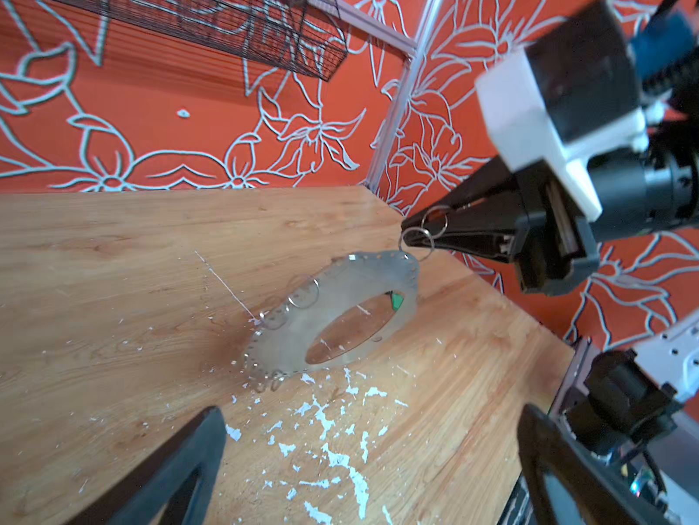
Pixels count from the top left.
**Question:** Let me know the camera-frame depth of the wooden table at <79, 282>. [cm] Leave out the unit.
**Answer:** 39.4

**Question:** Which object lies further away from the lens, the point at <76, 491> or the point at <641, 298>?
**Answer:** point at <641, 298>

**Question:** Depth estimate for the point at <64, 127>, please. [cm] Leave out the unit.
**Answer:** 49.3

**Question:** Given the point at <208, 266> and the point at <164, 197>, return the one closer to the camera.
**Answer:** point at <208, 266>

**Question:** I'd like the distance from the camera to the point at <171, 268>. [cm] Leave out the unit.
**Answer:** 45.5

